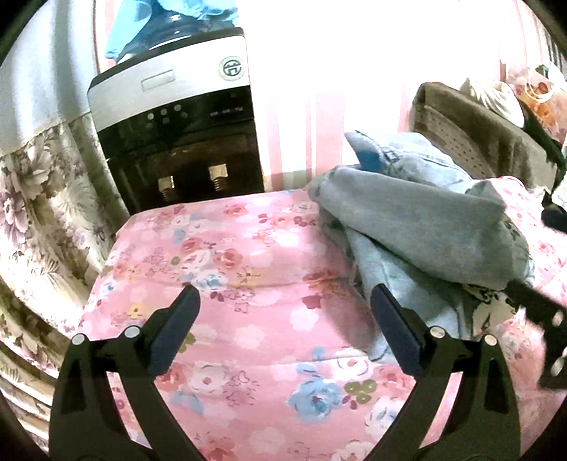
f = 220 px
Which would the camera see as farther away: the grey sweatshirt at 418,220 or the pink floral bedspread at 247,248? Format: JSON {"estimate": "pink floral bedspread"}
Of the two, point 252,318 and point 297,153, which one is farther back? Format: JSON {"estimate": "point 297,153"}
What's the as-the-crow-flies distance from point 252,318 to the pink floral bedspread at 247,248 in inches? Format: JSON {"estimate_in": 3.7}
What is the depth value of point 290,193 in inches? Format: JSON {"estimate_in": 13.7}
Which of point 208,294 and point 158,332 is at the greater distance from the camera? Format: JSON {"estimate": "point 208,294"}
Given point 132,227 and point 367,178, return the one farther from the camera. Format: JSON {"estimate": "point 132,227"}
